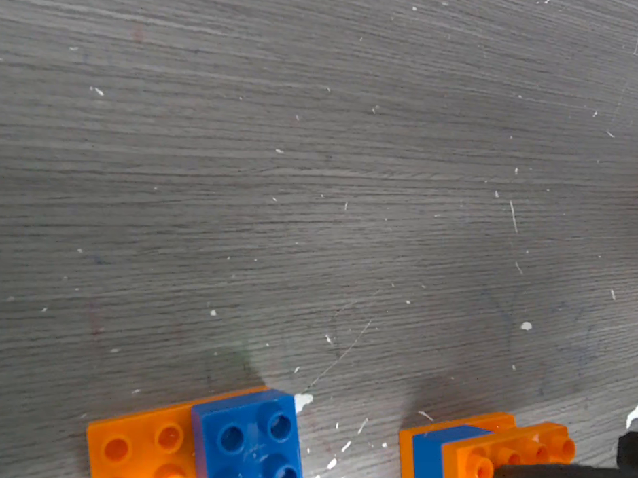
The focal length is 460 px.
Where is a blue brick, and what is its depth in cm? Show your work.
Pixel: (245, 428)
Opposite edges: (196, 461), (299, 448)
Apparent span = sqrt((299 - 196)^2 + (461 - 448)^2) = 104 px
True span ≈ 3.3 cm
Distance from the camera = focal length * true span / apparent span = 460 * 3.3 / 104 = 14.6 cm
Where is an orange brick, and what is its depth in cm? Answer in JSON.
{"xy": [140, 447], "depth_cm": 14.8}
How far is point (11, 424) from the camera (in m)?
0.14
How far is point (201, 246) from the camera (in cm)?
17.3
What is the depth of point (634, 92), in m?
0.32
